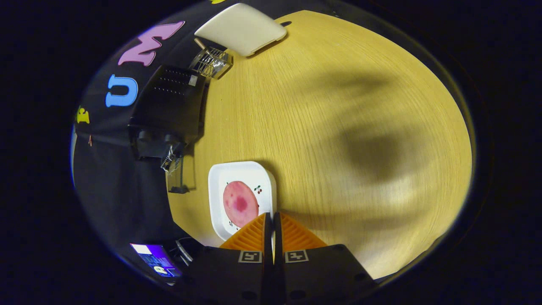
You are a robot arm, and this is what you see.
The surface at [304, 182] lies at roughly 155 mm from the camera.
The food located at [240, 203] lies at roughly 196 mm from the camera.
The surface at [222, 100] lies at roughly 256 mm from the camera.
The square black-and-white marker tag located at [250, 256] lies at roughly 60 mm from the camera.
The surface at [206, 123] lies at roughly 296 mm from the camera.
